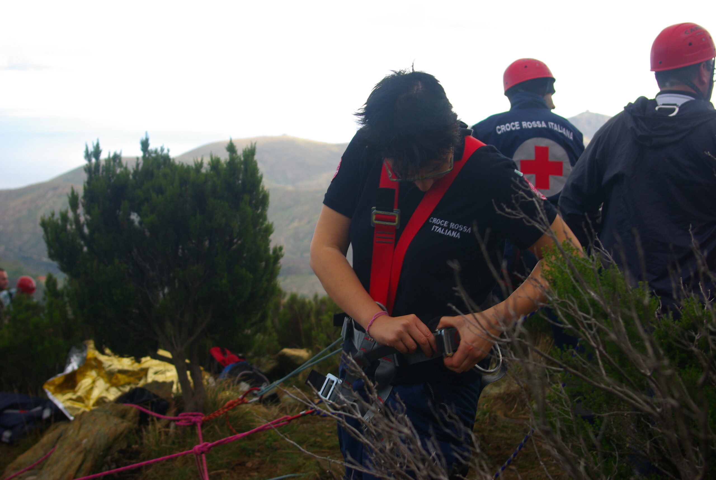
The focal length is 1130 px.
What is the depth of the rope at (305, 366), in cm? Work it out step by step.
Edge pixels: (257, 395), (342, 340)
Real size ~ 41.9 cm
Apparent size = sqrt((342 - 257)**2 + (395 - 340)**2) = 101 px
Depth = focal length * real size / apparent size = 1130 * 41.9 / 101 = 468.8 cm
